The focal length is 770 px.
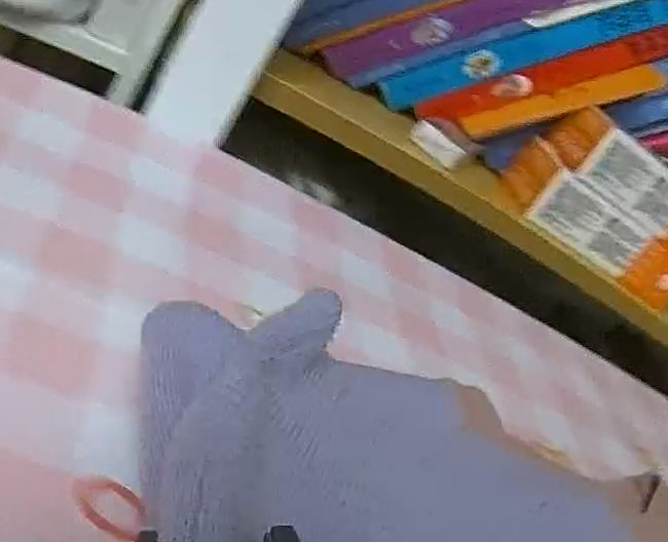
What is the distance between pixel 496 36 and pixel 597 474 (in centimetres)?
26.6

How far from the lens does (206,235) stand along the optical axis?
1.002ft

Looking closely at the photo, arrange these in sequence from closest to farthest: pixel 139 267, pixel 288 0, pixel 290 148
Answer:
pixel 139 267, pixel 288 0, pixel 290 148

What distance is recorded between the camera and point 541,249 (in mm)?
459

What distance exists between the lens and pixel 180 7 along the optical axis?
0.40 m

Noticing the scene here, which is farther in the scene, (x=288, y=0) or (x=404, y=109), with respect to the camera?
(x=404, y=109)

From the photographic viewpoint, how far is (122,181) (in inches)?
11.94

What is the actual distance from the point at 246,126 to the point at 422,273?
12.3cm

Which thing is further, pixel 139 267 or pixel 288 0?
pixel 288 0

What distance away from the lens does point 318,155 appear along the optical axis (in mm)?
448

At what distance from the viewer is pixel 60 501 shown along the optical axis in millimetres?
165

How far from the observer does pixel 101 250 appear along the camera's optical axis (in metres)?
0.26

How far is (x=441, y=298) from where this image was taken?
0.40m

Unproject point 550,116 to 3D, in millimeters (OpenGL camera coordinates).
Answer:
(142, 102, -483)

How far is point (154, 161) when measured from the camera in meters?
0.33

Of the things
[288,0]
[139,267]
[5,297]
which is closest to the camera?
[5,297]

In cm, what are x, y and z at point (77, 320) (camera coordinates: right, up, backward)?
(-7.6, -1.4, -22.0)

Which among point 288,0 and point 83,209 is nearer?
point 83,209

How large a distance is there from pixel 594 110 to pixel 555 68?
0.04 m

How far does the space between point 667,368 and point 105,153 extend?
0.47 meters

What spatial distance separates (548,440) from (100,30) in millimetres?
323

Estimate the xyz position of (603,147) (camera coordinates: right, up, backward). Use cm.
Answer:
(16.4, 7.7, -44.2)

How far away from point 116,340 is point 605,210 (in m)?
0.34
